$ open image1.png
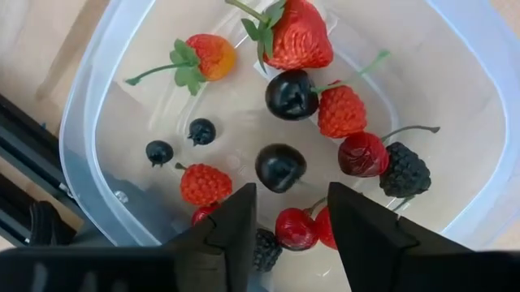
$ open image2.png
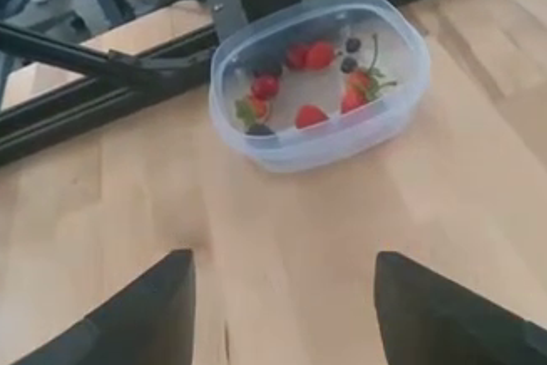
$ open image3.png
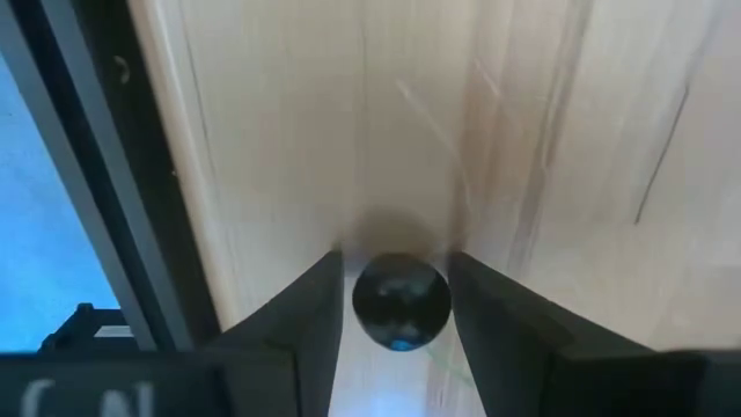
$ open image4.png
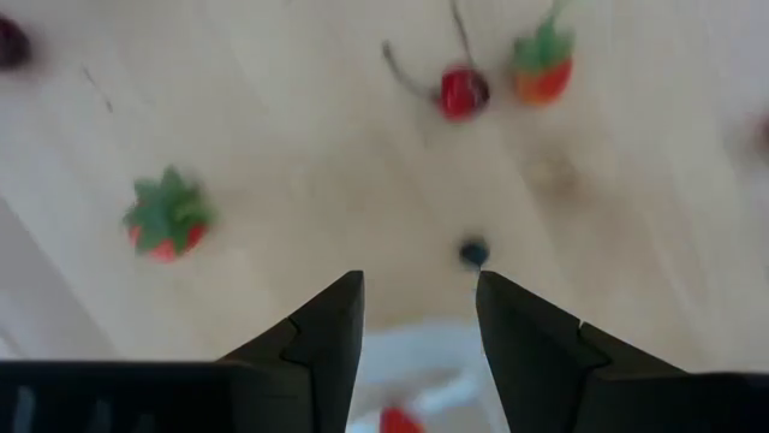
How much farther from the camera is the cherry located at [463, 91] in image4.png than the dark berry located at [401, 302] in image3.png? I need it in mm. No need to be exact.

80 millimetres

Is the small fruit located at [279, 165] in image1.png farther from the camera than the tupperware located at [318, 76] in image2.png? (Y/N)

N

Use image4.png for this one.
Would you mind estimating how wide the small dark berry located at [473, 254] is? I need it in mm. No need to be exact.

15 millimetres

